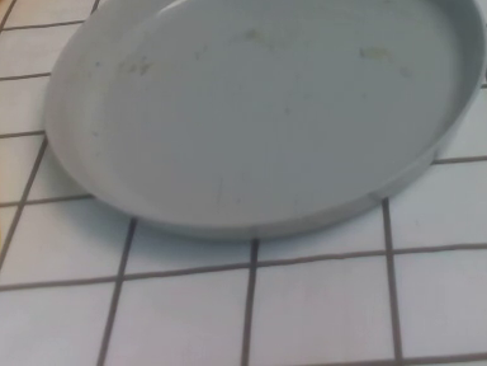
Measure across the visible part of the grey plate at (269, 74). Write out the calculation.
Physical size ≈ 19.8 cm
Edges: (49, 141), (486, 31)
Size in pixels = √((486 − 49)² + (141 − 31)²) = 451 px
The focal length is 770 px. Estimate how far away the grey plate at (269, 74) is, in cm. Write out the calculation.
Distance from the camera = focal length × physical size / size in pixels = 770 × 19.8 / 451 = 33.8 cm
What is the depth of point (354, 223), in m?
0.303
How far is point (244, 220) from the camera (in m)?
0.304
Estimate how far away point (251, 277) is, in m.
0.291
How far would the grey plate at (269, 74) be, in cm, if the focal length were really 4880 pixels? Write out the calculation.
Distance from the camera = focal length × physical size / size in pixels = 4880 × 19.8 / 451 = 214.2 cm
